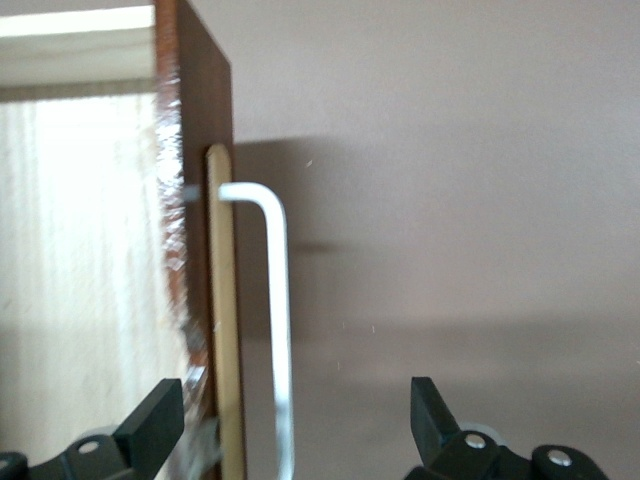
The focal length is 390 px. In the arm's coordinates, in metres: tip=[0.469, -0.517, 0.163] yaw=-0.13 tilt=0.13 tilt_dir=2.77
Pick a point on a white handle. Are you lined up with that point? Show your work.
White handle: at (230, 192)
Spot straight below the gripper: (337, 304)
Error right in the picture ≈ -0.037 m
Error up in the picture ≈ 0.087 m
Picture right, in the arm's axes = (cos(yaw), sin(yaw)) = (cos(-0.13), sin(-0.13)) = (0.992, -0.130)
Picture up, in the arm's axes = (-sin(yaw), cos(yaw)) = (0.130, 0.992)
Move = error right · picture right + error up · picture up = -0.037 · (0.992, -0.130) + 0.087 · (0.130, 0.992) = (-0.025, 0.091) m
Goal = tip + move = (0.469, -0.517) + (-0.025, 0.091) = (0.444, -0.426) m
Distance to move = √((-0.025)² + 0.091²) = 0.094 m
Lined up (within 0.02 m)? 0.094 ≥ 0.02, so no
